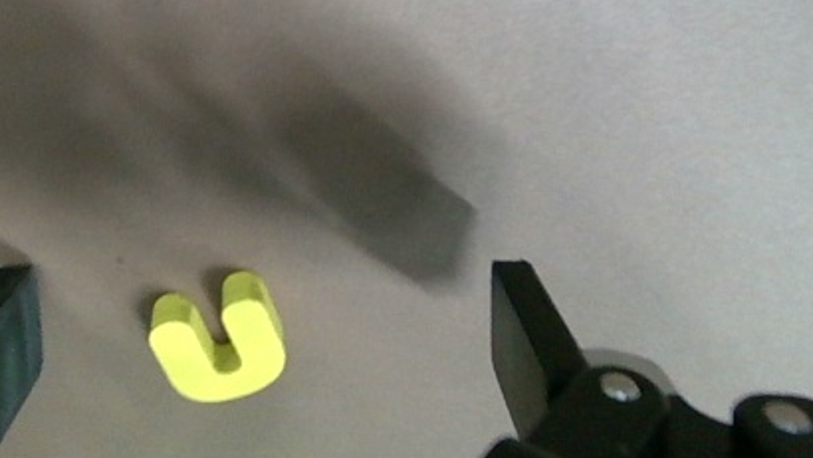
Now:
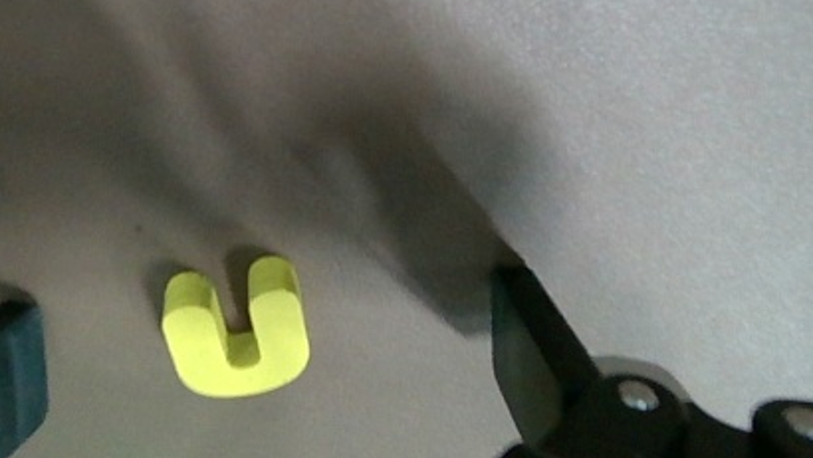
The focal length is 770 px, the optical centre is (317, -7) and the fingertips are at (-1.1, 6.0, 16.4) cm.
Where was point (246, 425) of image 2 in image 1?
[233, 425]
